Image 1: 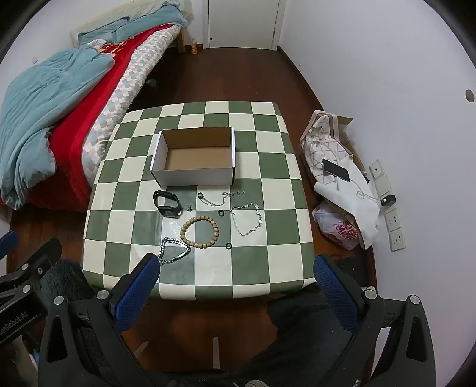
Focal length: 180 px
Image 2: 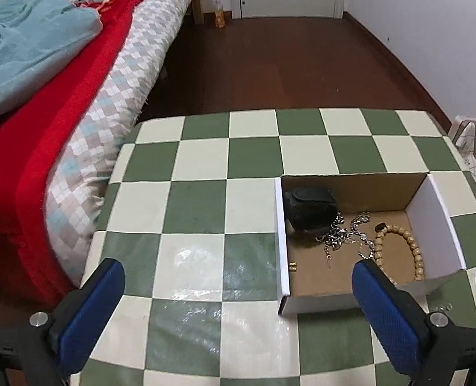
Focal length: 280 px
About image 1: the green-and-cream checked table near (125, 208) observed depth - 0.38 meters
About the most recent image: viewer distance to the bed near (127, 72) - 0.55 meters
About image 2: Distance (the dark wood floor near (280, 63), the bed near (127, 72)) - 1.05 meters
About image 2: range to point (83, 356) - 0.07 meters
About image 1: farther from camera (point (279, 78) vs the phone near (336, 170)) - point (279, 78)
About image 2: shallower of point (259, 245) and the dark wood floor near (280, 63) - point (259, 245)
